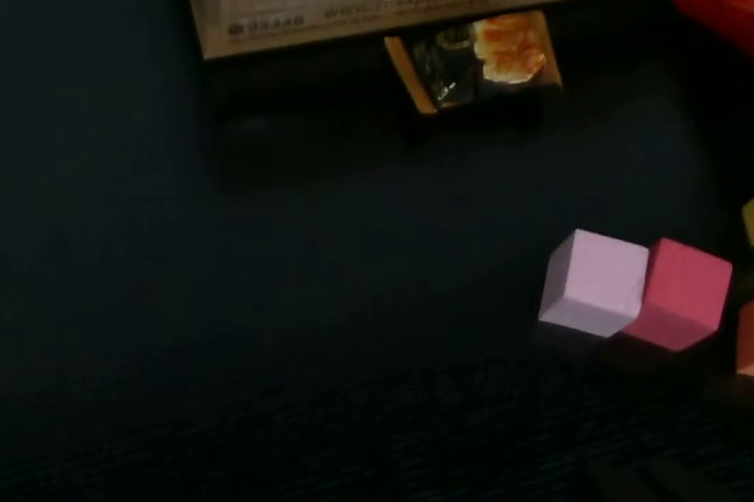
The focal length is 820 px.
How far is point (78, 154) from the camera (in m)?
0.420
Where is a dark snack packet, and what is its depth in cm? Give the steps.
Pixel: (456, 66)
Opposite edges: (401, 77), (551, 45)
Size in the image = √((551 − 401)² + (77 − 45)²) = 153 px
Actual size ≈ 8.4 cm
Depth = focal length × actual size ÷ size in the image = 820 × 8.4 ÷ 153 = 45.0 cm
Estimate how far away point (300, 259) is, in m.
0.411
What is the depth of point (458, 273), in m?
0.415
